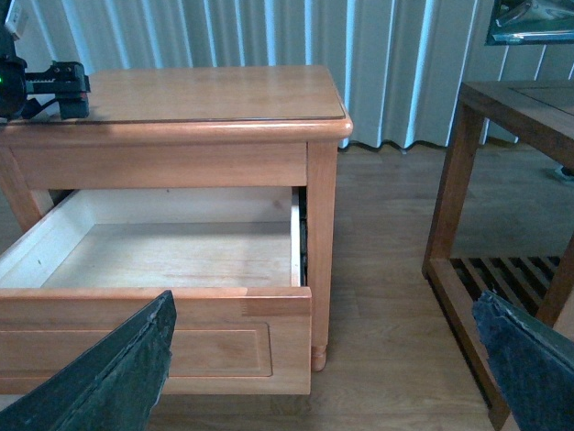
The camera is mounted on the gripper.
distance from the slatted side table @ [523, 108] to point [132, 142] ... 21.4 in
point [202, 139] to point [56, 313] depth separation ... 4.4 in
the slatted side table @ [523, 108] distance to camera ... 20.8 in
greater camera distance (point [374, 33], point [527, 413]) ... Point [374, 33]
camera depth of point [104, 390] ... 2.7 in
more distant of point [110, 346] / point [132, 142] ... Point [132, 142]
